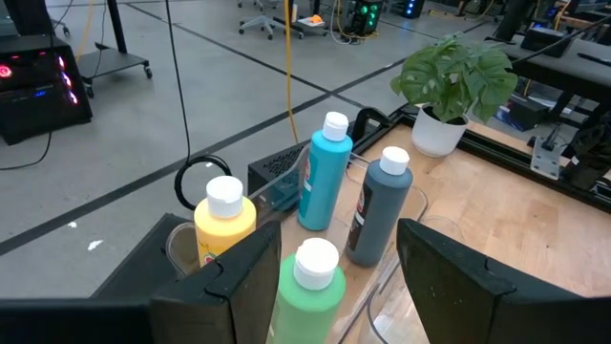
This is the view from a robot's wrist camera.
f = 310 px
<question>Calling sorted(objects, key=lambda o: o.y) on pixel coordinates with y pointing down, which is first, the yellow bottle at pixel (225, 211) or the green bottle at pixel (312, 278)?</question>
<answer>the yellow bottle</answer>
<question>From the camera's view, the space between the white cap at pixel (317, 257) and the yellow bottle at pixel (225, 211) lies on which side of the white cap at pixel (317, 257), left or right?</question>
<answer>left</answer>
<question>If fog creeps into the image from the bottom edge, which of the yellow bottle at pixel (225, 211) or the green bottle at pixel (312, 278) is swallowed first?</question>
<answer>the green bottle</answer>
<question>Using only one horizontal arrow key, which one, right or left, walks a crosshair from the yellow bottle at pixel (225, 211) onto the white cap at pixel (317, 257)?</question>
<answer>right</answer>
